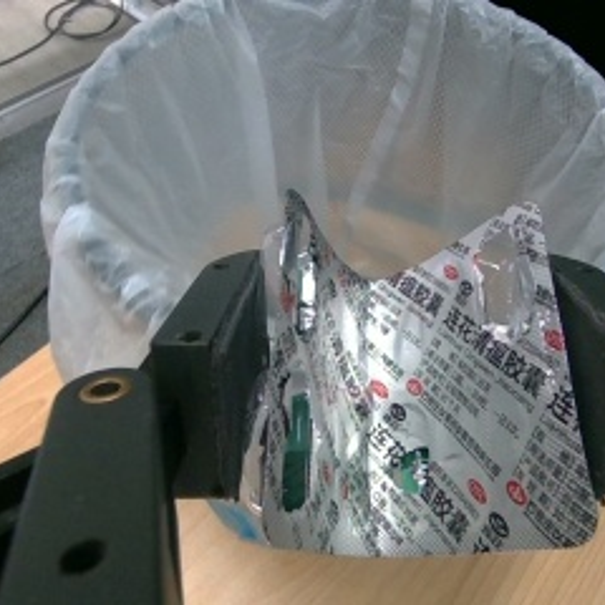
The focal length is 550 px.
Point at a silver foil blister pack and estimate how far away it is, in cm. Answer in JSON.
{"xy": [417, 460], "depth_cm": 9.2}
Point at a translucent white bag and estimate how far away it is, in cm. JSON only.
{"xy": [409, 107], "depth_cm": 33.0}
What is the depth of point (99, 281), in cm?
17.4
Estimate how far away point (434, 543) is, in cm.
8.8
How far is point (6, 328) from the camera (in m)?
1.182
